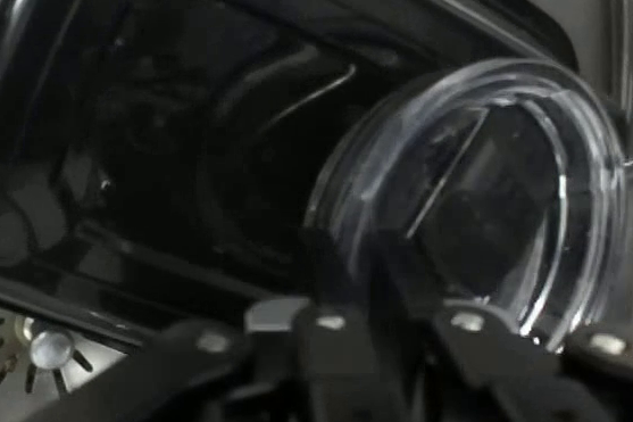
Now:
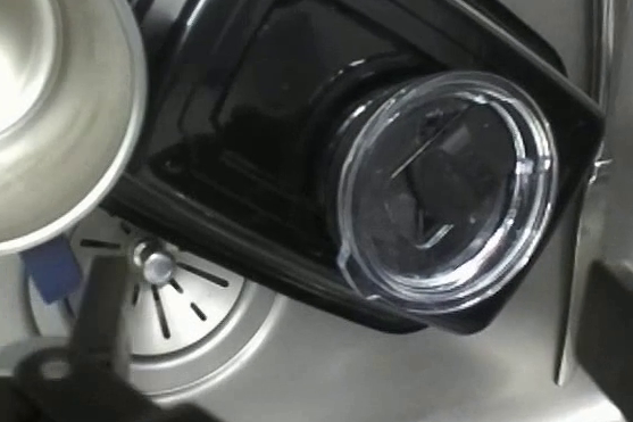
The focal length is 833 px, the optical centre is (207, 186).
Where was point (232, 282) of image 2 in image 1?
hidden
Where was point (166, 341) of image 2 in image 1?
out of view
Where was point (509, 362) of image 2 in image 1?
hidden
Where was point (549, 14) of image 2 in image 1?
out of view
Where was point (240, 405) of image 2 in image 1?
out of view
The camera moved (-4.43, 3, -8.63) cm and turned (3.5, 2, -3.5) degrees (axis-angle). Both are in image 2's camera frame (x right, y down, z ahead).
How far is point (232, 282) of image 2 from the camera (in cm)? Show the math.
Same point in image 1: hidden, so can't triangulate
Estimated depth ≈ 36.5 cm
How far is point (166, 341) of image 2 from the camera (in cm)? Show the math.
Same point in image 1: out of view, so can't triangulate
Estimated depth ≈ 36.1 cm
